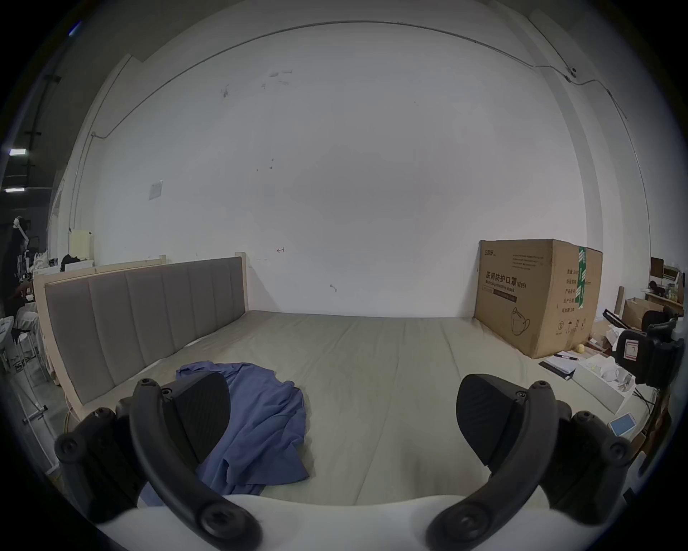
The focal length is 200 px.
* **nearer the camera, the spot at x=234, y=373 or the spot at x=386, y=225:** the spot at x=234, y=373
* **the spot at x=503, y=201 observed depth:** 41.0 inches
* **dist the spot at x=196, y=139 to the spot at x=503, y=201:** 94.8 inches
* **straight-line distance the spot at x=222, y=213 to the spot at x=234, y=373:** 44.4 inches
